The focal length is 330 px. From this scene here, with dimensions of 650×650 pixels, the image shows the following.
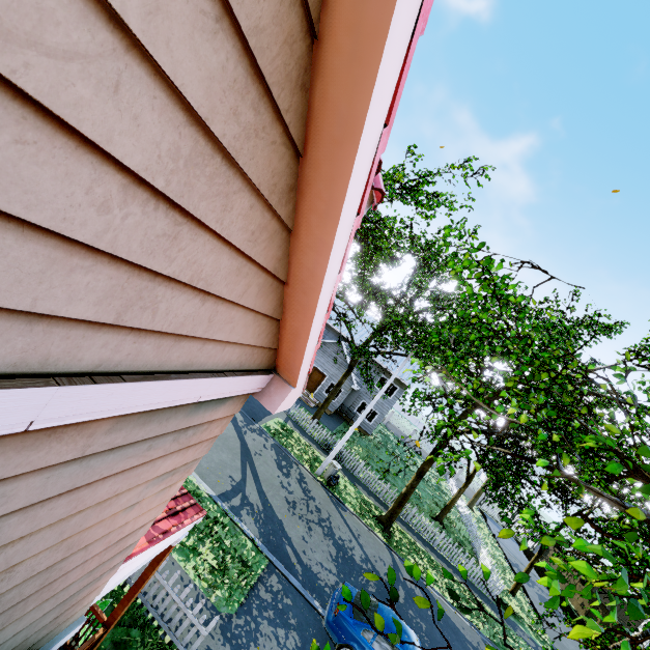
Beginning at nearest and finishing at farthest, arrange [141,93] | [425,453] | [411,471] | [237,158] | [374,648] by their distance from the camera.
[141,93] → [237,158] → [374,648] → [411,471] → [425,453]

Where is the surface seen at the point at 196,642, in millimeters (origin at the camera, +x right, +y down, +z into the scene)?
(-2527, 6232, 6488)

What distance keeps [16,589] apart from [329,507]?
51.7ft

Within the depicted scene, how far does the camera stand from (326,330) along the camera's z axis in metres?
32.8

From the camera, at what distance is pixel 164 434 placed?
2.20m

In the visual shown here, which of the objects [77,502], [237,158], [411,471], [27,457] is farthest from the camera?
[411,471]

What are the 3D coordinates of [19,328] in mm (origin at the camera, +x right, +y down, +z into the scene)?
(-893, 9, 969)

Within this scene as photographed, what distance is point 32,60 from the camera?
0.65 m

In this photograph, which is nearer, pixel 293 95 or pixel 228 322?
pixel 293 95

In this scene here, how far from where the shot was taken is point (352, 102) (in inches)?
47.9

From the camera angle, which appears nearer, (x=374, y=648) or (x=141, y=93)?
(x=141, y=93)

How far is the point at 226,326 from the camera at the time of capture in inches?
75.5

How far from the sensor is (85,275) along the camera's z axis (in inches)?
40.6

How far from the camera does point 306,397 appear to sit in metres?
28.3

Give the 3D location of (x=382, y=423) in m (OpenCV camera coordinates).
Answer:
(7.10, 12.29, 41.31)

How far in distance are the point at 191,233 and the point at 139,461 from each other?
1.64m

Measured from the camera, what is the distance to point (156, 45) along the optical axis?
2.62 ft

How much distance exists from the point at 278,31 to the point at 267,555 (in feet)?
41.8

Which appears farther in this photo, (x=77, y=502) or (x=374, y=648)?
(x=374, y=648)

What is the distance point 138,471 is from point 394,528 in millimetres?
19676

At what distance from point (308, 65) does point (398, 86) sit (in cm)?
36

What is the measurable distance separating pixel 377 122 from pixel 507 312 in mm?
4662

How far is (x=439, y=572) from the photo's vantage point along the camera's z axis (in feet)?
56.7
